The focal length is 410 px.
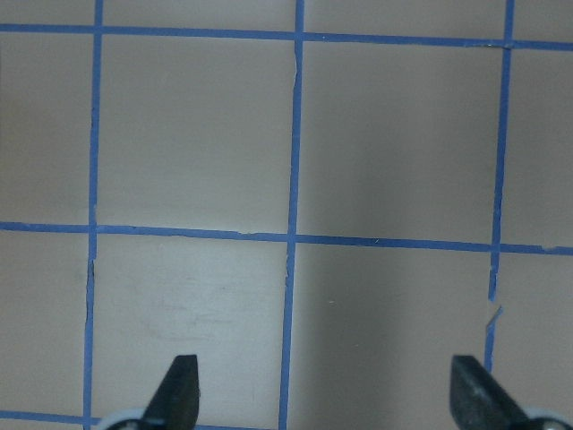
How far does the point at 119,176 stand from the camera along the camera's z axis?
0.501 meters

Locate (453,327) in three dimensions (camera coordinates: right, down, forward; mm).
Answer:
(196, 136, 498)

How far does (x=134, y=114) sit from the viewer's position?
1.634 feet

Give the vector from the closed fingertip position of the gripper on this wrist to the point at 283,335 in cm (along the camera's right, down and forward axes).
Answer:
(-2.0, 8.9, 34.2)

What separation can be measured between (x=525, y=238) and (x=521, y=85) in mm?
181

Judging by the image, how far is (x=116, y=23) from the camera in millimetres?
495

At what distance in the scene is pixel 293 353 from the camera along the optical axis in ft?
1.649

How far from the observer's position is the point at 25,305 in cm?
50.7

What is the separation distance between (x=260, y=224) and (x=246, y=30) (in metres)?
0.232

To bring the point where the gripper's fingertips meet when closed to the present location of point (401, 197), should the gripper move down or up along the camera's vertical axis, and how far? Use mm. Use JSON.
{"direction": "up", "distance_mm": 78}

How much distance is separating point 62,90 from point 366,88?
0.366 meters

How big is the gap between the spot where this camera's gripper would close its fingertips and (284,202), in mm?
345

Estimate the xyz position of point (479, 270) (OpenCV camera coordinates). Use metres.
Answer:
(0.226, 0.068, 0.495)

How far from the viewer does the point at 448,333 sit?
1.634 ft

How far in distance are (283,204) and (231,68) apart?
174mm

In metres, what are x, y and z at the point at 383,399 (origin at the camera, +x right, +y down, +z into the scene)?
(0.113, 0.225, 0.502)

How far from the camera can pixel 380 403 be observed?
50.2cm

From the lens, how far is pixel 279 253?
500 millimetres

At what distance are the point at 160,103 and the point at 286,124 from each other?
0.504ft

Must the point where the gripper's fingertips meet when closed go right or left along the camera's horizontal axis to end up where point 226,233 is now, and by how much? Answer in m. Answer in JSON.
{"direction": "left", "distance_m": 0.088}

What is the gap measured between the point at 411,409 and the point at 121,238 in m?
0.409

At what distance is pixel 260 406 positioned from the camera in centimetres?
50.6
